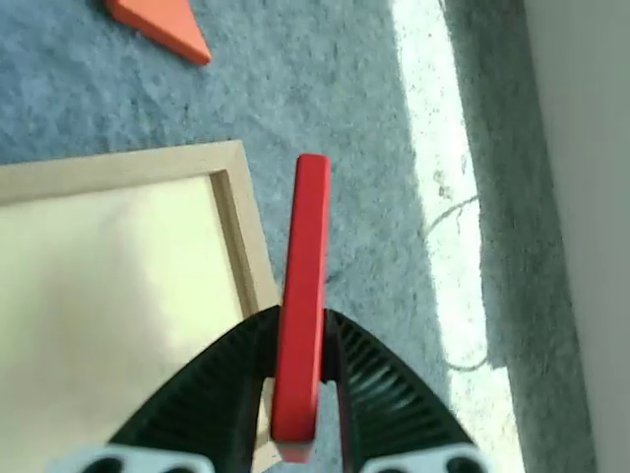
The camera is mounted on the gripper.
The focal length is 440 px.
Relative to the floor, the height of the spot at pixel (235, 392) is 7.6 cm.
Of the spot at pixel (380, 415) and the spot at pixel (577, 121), the spot at pixel (380, 415) is higher.
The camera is 15.9 cm above the floor.
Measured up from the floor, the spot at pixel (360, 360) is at 8.5 cm.
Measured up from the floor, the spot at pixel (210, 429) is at 8.1 cm.
